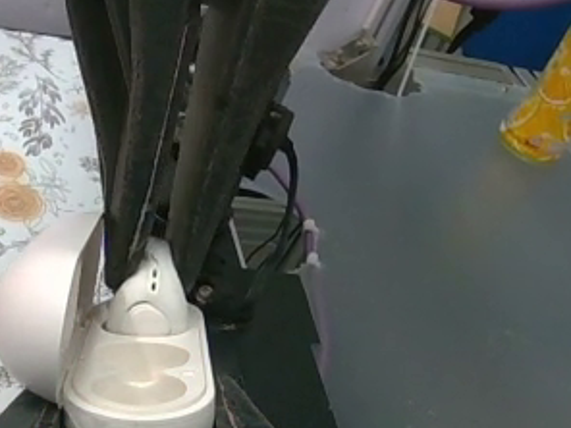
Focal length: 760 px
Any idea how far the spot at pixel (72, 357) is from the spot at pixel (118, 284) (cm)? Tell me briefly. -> approx 2.9 cm
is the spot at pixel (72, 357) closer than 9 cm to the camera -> No
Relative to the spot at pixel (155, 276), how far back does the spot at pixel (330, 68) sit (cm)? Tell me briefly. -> The spot at pixel (330, 68) is farther by 67.7 cm.
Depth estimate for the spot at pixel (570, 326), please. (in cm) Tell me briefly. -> It's 63.6 cm away.
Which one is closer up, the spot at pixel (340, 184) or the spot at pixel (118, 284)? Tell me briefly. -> The spot at pixel (118, 284), I think.
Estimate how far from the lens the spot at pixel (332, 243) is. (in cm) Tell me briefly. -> Maybe 60.6 cm.
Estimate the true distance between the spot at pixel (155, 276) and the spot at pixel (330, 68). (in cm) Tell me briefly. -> Somewhere around 69.8 cm.
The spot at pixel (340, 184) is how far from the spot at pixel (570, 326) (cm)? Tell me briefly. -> Just about 21.4 cm.
